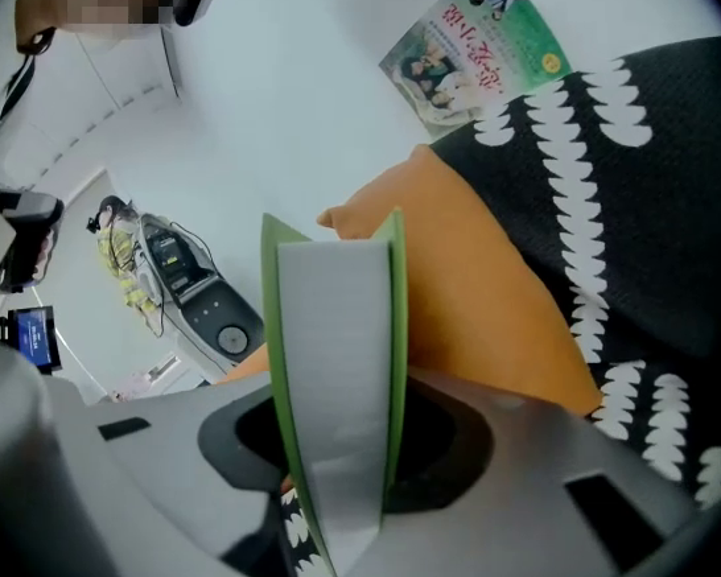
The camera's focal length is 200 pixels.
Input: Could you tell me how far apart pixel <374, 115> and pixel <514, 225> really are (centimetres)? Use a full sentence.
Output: The distance of pixel <374, 115> from pixel <514, 225> is about 31 centimetres.
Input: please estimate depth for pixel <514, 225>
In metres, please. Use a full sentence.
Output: Looking through the camera, pixel <514, 225> is about 0.17 metres away.
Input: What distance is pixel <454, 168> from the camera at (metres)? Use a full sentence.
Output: Pixel <454, 168> has a depth from the camera of 0.20 metres.
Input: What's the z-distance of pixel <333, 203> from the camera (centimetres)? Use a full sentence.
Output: Looking through the camera, pixel <333, 203> is about 61 centimetres away.
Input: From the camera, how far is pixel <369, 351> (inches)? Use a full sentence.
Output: The range from the camera to pixel <369, 351> is 3 inches.
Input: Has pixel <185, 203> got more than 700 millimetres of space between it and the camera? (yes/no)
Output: yes
